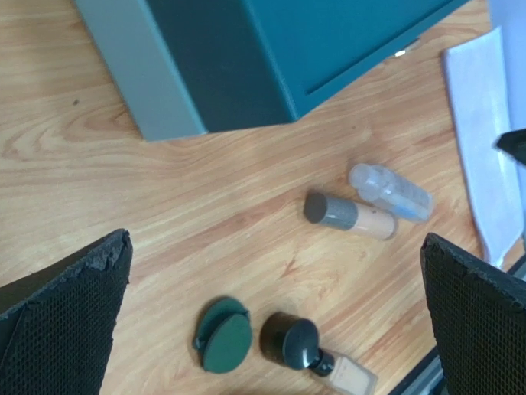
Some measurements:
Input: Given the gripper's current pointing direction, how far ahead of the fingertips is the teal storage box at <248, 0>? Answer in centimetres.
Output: 14.1 centimetres in the pointing direction.
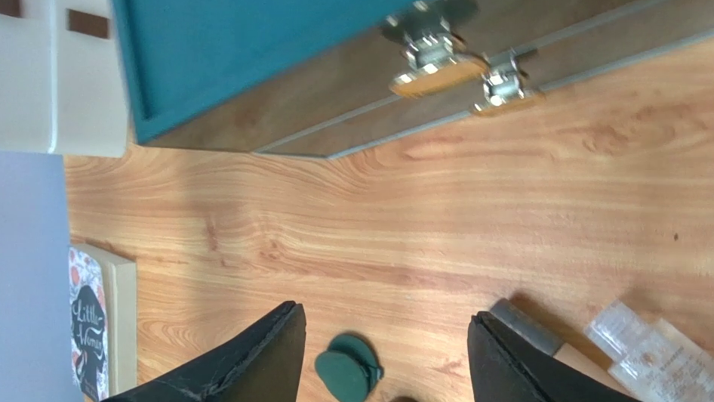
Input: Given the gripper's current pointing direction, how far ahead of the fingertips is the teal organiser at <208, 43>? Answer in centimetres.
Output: 13.9 centimetres in the pointing direction.
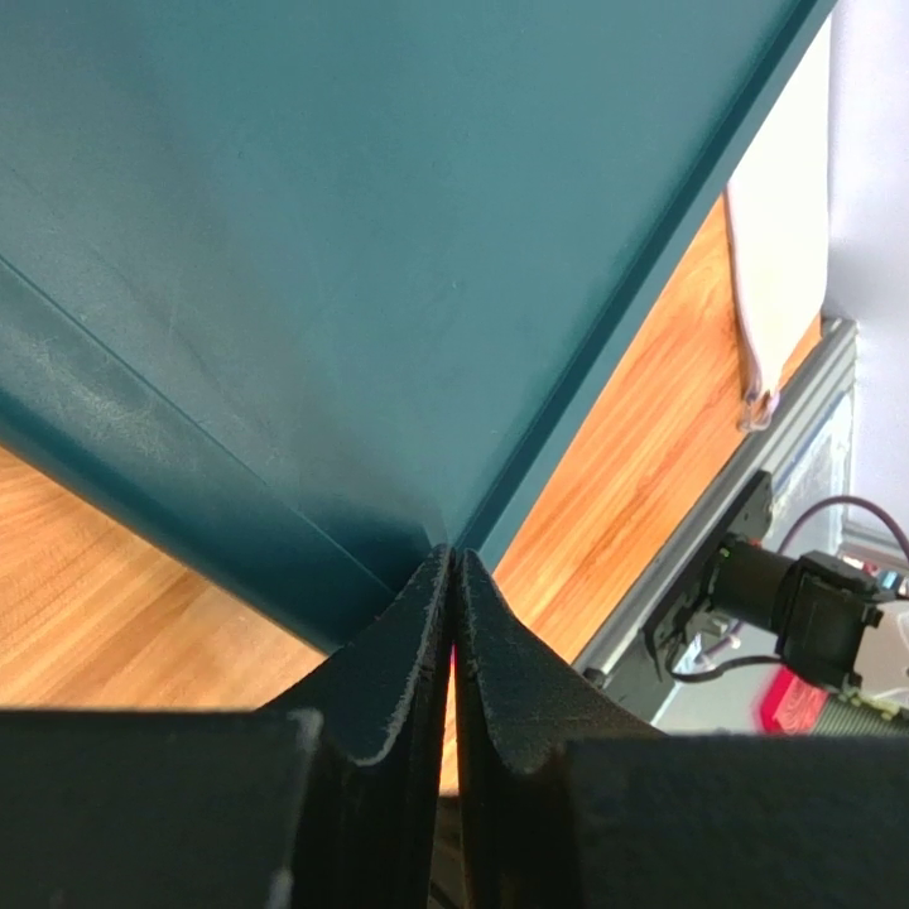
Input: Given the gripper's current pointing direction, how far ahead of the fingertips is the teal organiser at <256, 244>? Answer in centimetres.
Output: 1.8 centimetres in the pointing direction.
